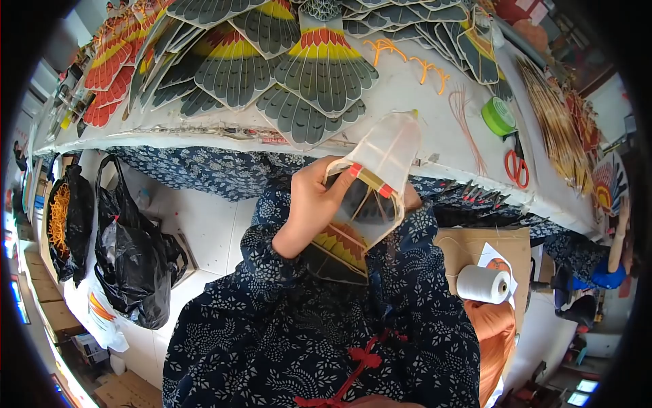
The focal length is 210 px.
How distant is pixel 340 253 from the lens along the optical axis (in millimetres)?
399

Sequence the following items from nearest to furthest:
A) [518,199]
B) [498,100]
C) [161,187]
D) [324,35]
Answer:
[324,35]
[498,100]
[518,199]
[161,187]

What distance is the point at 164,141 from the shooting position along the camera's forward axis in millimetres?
406

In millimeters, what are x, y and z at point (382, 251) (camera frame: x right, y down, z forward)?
(95, 73, 350)

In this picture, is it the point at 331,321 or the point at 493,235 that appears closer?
the point at 331,321

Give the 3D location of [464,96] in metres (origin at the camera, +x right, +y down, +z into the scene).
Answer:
(0.380, -0.310, 0.429)

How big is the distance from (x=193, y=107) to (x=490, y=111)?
723 mm

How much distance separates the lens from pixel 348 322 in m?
0.346

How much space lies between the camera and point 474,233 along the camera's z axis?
0.607 m

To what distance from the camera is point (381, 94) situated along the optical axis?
384mm

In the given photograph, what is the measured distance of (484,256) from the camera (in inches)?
23.48

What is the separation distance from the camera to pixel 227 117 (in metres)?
0.354

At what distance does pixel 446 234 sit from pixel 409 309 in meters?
0.372

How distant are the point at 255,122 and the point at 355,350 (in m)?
0.423

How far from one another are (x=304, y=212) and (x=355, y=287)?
244mm

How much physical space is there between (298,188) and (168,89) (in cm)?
45.0

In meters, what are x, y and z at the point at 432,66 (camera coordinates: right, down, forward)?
(0.279, -0.376, 0.409)

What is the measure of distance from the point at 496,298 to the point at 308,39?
78.9 cm

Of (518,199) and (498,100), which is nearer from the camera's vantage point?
(498,100)

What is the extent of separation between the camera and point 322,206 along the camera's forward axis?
0.255m

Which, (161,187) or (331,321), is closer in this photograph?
(331,321)

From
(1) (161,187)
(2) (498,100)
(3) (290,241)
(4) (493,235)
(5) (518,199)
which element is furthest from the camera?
(1) (161,187)

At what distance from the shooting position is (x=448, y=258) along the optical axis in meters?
0.584
